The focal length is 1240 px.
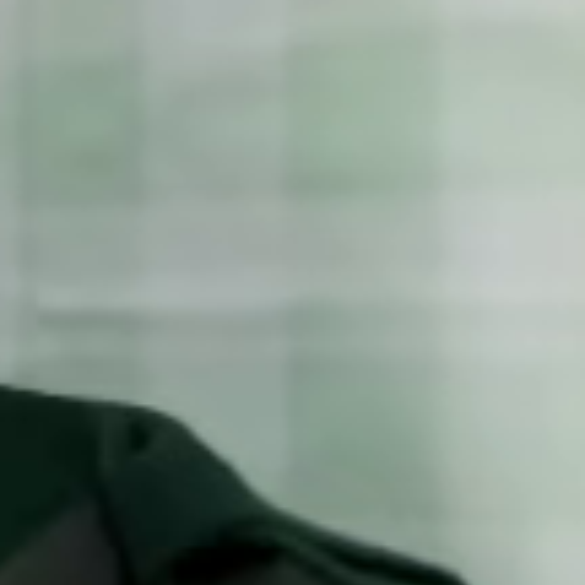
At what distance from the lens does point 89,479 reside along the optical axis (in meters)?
0.34

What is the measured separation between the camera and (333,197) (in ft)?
1.06

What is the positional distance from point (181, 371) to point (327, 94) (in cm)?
8.3

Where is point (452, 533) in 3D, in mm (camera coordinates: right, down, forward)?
(39, 60, 316)

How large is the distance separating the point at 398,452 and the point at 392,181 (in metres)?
0.07

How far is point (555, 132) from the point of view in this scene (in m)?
0.31

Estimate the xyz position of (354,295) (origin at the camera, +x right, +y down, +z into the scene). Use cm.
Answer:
(1.6, 0.1, 32.2)

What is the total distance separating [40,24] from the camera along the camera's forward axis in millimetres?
344

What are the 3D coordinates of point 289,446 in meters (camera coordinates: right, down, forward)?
(-0.001, 0.040, 0.327)

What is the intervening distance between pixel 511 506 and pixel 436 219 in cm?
7.2

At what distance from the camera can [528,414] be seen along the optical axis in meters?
0.31

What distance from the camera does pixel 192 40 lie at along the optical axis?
332 mm

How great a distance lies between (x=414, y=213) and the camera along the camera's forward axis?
0.32 metres

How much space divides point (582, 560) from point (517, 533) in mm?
16

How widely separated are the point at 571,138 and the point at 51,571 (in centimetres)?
19.6

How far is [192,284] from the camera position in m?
0.33

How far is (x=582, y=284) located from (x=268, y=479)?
0.306 feet

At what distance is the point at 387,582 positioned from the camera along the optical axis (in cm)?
31.9
